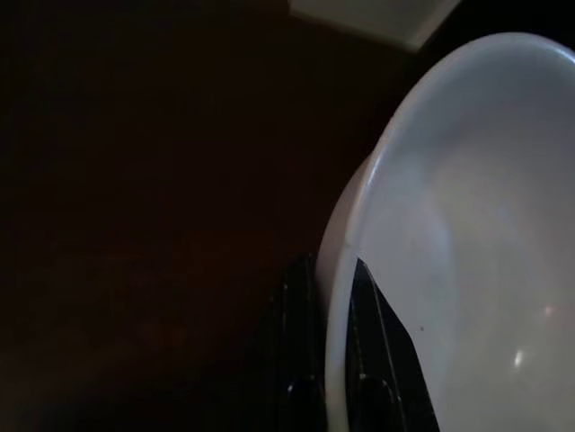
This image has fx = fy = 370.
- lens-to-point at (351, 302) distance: 76 millimetres
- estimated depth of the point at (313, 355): 67 millimetres
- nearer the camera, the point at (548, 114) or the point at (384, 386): the point at (384, 386)
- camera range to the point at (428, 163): 126 millimetres
